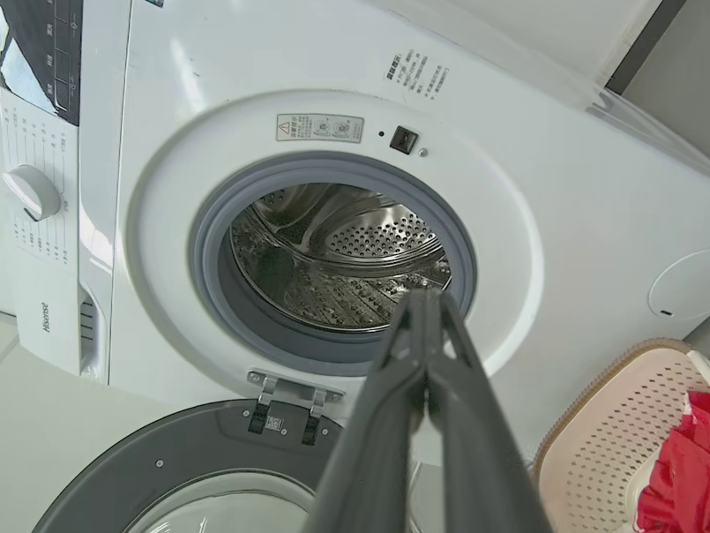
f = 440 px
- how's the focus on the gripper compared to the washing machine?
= The gripper in the foreground is blurry, while the washing machine is reasonably sharp.
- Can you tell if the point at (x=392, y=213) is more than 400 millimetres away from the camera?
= Yes.
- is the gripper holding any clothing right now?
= No, it's empty.
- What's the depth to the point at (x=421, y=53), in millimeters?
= 356
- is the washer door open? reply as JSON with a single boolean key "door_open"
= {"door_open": true}
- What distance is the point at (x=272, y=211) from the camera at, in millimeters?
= 924
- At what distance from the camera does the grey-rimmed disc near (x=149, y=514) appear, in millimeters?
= 531
